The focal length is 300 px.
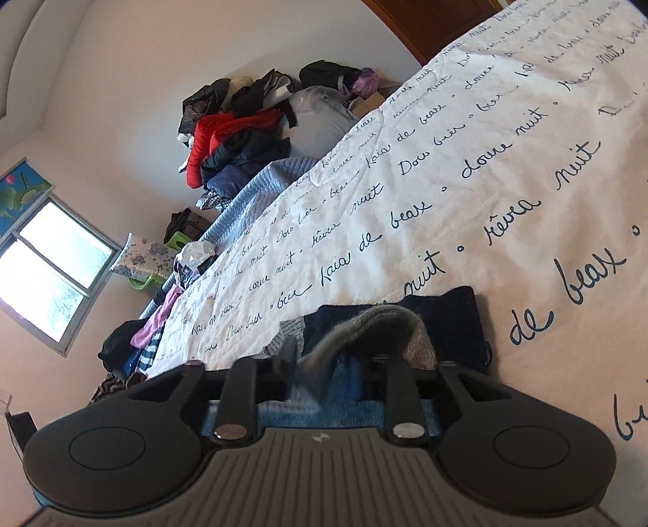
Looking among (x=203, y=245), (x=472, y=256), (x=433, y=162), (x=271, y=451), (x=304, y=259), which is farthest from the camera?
(x=203, y=245)

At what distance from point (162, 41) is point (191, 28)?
26.7cm

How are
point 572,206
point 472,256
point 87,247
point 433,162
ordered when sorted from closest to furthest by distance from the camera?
point 572,206 → point 472,256 → point 433,162 → point 87,247

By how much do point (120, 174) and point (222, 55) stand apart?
4.882 feet

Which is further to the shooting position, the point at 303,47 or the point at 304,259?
the point at 303,47

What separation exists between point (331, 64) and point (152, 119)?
1.523 m

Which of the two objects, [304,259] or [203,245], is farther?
[203,245]

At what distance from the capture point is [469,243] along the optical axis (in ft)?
0.557

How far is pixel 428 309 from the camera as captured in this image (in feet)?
0.496

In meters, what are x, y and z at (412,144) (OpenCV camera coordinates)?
(0.096, -0.133, 0.290)

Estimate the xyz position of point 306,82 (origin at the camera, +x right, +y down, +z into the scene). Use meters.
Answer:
(-0.100, -1.283, 1.776)

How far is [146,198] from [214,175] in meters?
1.397

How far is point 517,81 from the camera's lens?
20.1 cm

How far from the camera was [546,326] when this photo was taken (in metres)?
0.107

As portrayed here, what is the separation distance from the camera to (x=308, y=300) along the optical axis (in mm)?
275

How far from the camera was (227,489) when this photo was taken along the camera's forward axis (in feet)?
0.128

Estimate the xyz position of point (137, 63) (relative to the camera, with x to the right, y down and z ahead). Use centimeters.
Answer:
(-148.5, -167.8, 168.4)

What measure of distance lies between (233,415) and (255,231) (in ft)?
1.636

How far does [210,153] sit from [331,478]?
1.798 metres

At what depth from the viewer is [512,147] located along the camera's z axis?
0.579 ft

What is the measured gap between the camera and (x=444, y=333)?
13.8 centimetres

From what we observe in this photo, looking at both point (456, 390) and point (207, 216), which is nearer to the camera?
point (456, 390)

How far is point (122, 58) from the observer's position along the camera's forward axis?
1630mm
